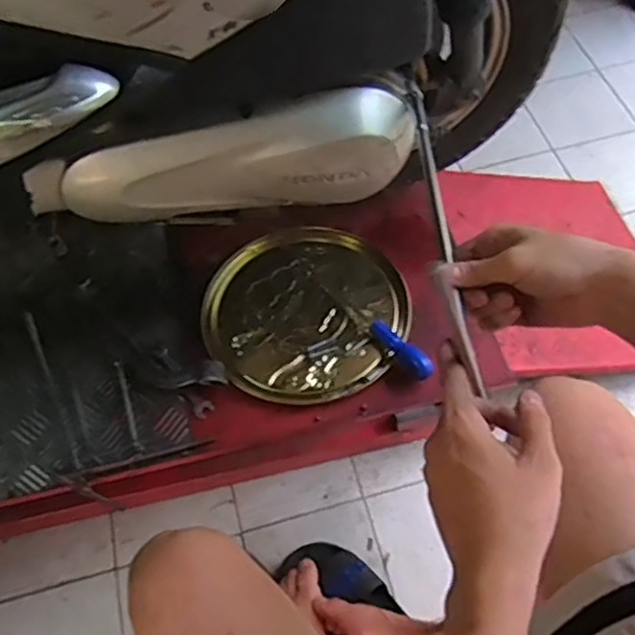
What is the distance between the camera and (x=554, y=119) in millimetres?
1436

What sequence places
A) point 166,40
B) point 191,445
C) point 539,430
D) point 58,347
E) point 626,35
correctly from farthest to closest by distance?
point 626,35, point 58,347, point 191,445, point 166,40, point 539,430

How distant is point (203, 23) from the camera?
0.463 m

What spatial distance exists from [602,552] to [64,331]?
68.3cm

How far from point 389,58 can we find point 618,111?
3.438ft

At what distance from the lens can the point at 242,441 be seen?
0.780 meters

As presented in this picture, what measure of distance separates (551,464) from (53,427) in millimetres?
613

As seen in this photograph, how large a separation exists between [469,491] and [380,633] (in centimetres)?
57.5

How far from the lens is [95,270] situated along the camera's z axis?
903 mm

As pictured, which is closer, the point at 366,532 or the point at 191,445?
the point at 191,445

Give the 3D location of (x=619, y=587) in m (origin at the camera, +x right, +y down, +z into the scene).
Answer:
(0.226, 0.202, 0.504)

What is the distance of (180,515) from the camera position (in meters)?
1.068

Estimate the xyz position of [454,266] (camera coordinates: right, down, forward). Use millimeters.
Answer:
(100, -37, 490)

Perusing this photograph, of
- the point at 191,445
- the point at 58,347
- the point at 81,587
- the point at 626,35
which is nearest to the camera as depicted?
the point at 191,445

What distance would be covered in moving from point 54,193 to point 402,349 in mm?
417

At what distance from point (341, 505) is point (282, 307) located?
1.207 feet

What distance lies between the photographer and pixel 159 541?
55.5 centimetres

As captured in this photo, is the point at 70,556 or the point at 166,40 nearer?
the point at 166,40

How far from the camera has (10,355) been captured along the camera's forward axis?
85.1cm

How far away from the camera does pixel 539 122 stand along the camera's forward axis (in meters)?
1.435

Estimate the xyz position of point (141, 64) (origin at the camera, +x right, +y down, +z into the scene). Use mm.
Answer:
(-123, -176, 469)

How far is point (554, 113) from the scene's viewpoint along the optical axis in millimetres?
1442

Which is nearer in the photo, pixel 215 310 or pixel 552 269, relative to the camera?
pixel 552 269
